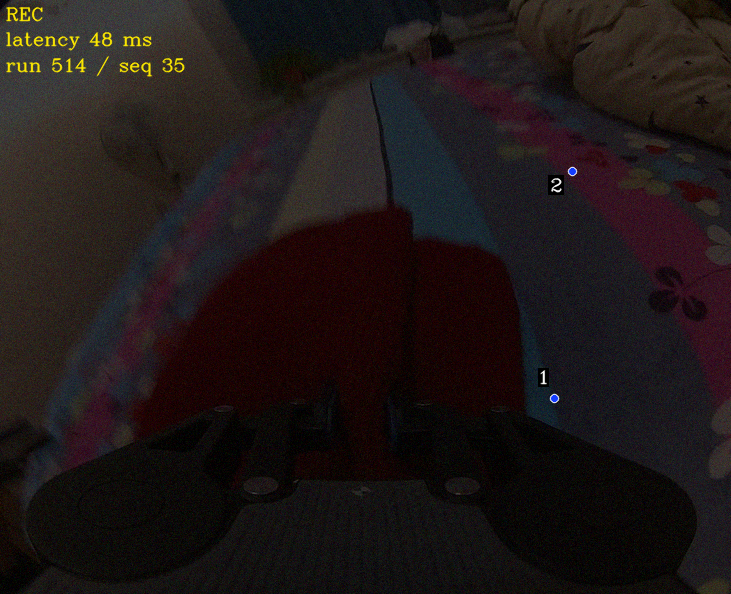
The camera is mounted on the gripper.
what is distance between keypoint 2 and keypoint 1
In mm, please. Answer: 314 mm.
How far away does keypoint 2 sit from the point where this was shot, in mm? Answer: 352 mm.
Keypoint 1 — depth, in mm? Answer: 194 mm.
